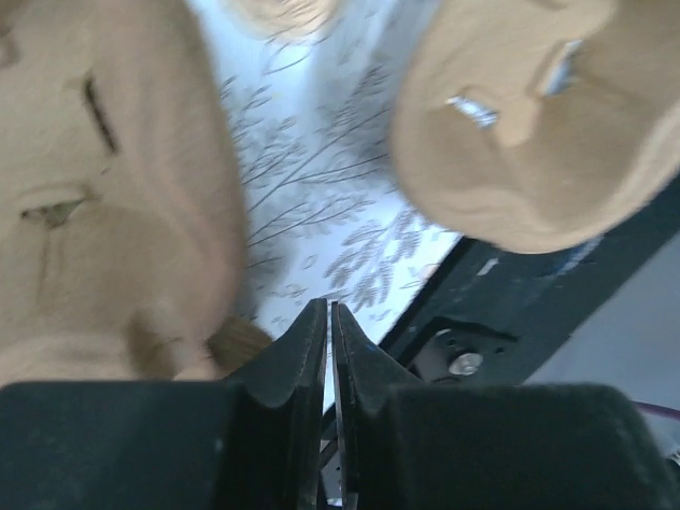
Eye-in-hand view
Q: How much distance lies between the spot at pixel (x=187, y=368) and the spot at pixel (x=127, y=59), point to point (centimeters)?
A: 10.3 cm.
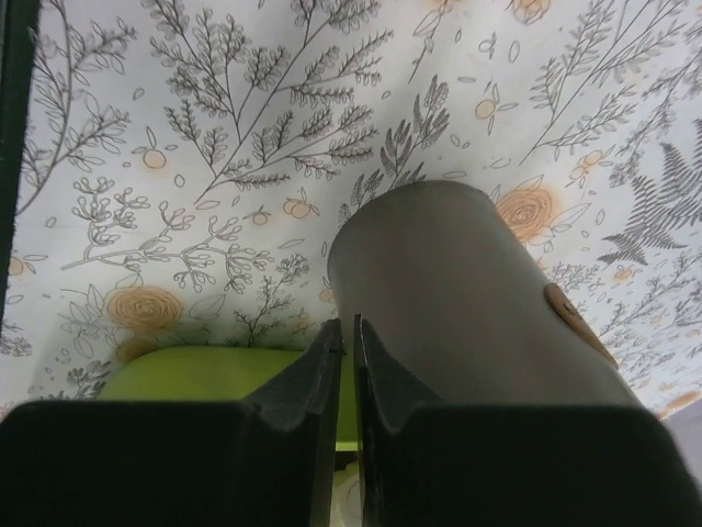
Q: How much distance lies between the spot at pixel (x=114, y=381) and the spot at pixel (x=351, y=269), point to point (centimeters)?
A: 15.5 cm.
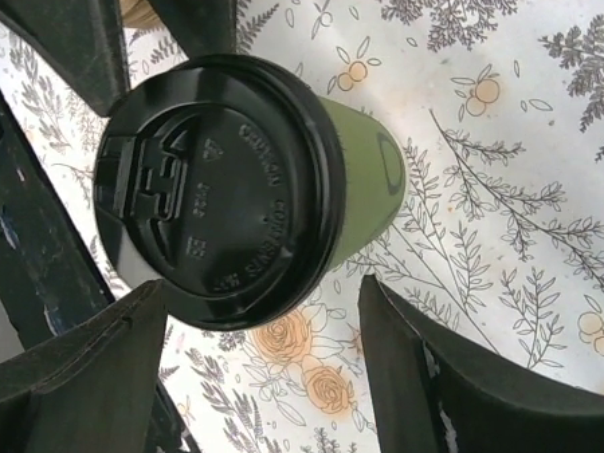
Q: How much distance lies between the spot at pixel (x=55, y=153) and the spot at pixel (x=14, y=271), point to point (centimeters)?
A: 12.0 cm.
